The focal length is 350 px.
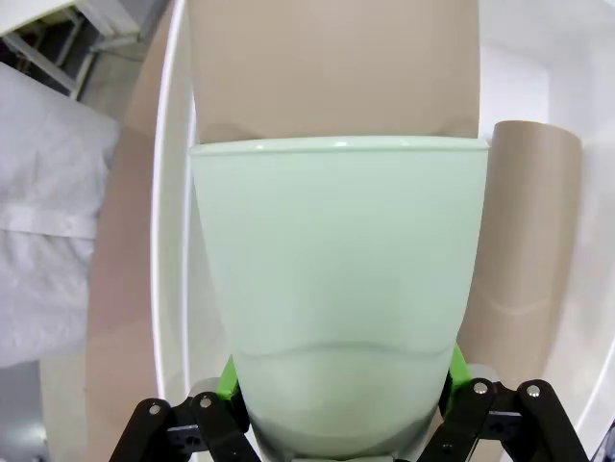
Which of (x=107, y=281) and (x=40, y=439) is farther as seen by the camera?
(x=40, y=439)

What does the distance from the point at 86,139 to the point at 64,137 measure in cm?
4.1

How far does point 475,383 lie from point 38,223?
49.3 cm

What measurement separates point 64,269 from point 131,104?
0.877 feet

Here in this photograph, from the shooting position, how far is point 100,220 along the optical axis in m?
0.44

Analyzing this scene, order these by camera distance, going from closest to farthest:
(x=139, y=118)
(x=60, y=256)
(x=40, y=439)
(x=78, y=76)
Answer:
(x=60, y=256)
(x=139, y=118)
(x=40, y=439)
(x=78, y=76)

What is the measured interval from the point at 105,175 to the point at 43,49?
7.654 feet

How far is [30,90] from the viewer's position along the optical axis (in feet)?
1.00

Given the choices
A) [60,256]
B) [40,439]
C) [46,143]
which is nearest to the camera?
[46,143]

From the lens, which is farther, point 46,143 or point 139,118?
point 139,118

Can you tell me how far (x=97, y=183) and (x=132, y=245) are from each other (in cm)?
12.6

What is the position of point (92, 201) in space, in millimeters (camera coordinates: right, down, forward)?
(-321, -53, 449)

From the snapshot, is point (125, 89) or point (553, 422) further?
point (125, 89)

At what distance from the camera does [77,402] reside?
1310mm

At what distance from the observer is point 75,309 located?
0.43 metres

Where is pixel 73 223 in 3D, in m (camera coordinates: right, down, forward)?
(-0.335, -0.019, 0.420)

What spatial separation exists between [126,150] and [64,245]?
0.17m

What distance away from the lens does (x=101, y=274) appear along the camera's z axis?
428mm

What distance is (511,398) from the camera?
0.09 meters

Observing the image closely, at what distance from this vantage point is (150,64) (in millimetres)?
473

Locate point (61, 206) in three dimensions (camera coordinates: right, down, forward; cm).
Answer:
(-34.1, -4.2, 39.6)

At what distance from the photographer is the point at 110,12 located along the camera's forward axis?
1.42 metres

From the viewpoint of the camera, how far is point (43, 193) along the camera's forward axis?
364mm
